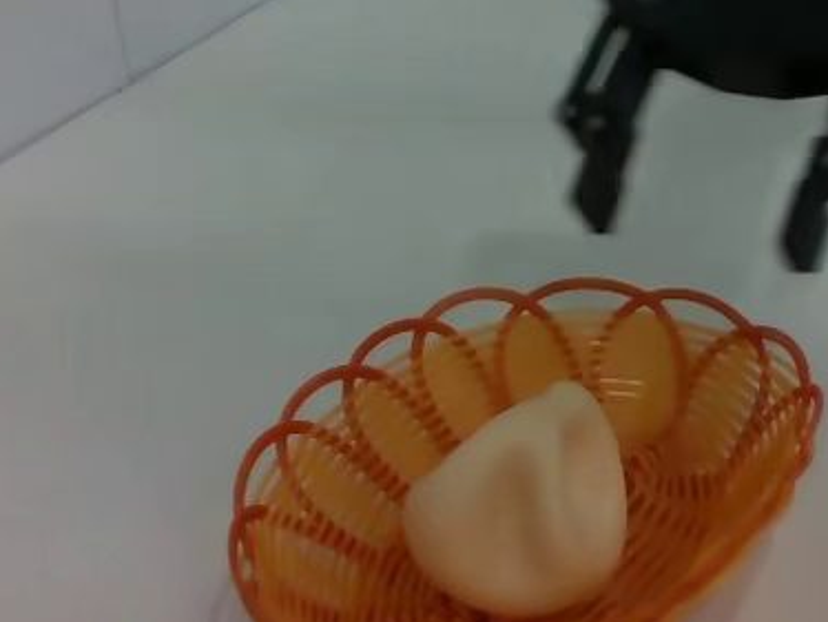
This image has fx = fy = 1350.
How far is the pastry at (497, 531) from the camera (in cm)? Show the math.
Actual size ≈ 5.7 cm
Edge pixels: (424, 572), (621, 463)
Apparent size = sqrt((621 - 424)^2 + (572 - 463)^2) = 225 px
Distance = focal length * actual size / apparent size = 1350 * 5.7 / 225 = 34.2 cm
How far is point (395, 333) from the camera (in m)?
0.386
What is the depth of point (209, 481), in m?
0.403
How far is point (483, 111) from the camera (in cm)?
63.3
